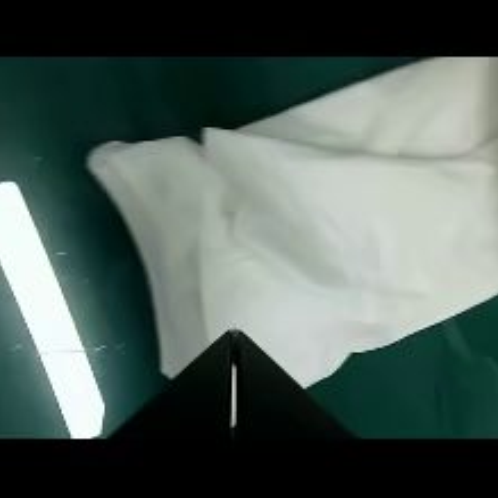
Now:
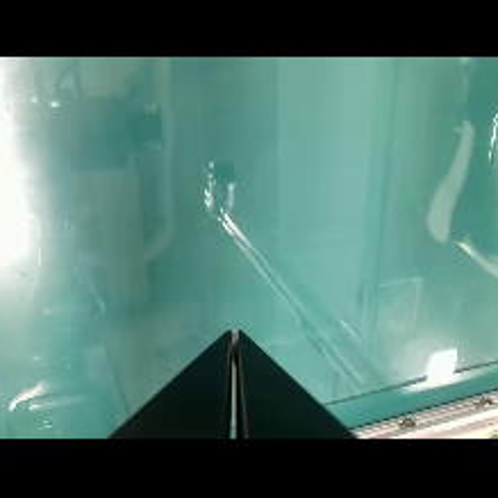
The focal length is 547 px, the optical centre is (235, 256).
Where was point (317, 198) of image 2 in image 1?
out of view
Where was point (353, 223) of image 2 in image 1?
out of view
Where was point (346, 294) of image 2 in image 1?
out of view
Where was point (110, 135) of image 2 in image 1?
out of view
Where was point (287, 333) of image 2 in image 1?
out of view
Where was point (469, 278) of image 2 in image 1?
out of view
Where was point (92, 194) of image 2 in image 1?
out of view
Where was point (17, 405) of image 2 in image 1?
out of view
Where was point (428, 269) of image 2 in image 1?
out of view
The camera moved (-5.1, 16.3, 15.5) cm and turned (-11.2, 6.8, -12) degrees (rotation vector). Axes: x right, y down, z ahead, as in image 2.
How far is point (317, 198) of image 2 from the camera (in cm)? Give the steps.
Same point in image 1: out of view, so can't triangulate
Depth by eye ≈ 32.5 cm
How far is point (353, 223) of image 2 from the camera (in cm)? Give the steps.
Same point in image 1: out of view, so can't triangulate
Depth by eye ≈ 34.0 cm
